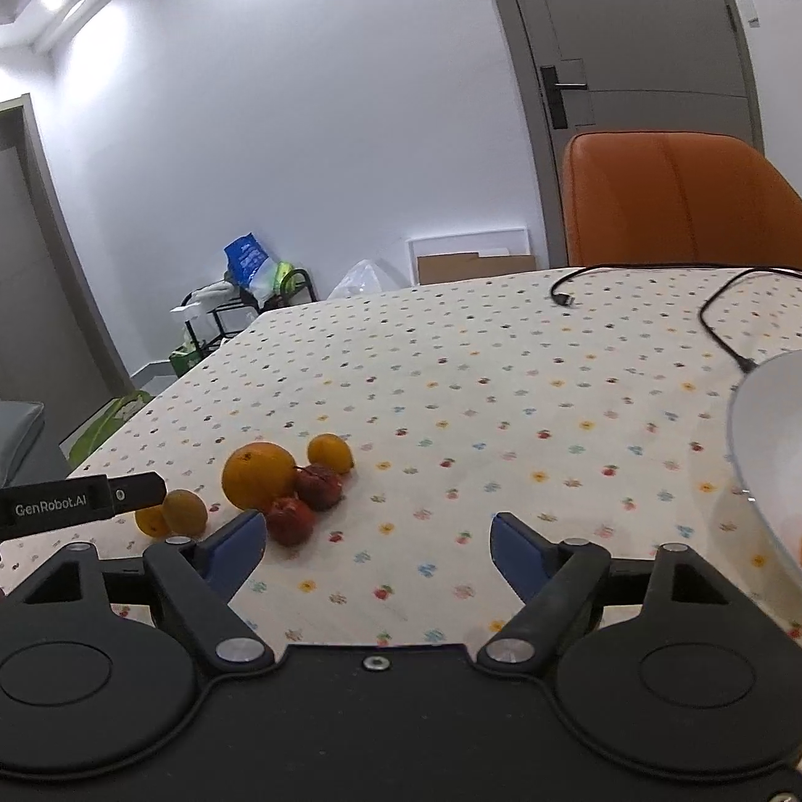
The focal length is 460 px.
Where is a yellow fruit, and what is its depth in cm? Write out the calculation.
Position in the image: (327, 449)
Edges: (309, 443), (353, 459)
Span in the image = sqrt((353 - 309)**2 + (459 - 443)**2) = 47 px
True span ~ 2.6 cm
Distance = focal length * true span / span in the image = 460 * 2.6 / 47 = 25.4 cm
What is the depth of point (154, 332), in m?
2.419
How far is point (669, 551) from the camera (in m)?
0.079
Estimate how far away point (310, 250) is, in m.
1.826
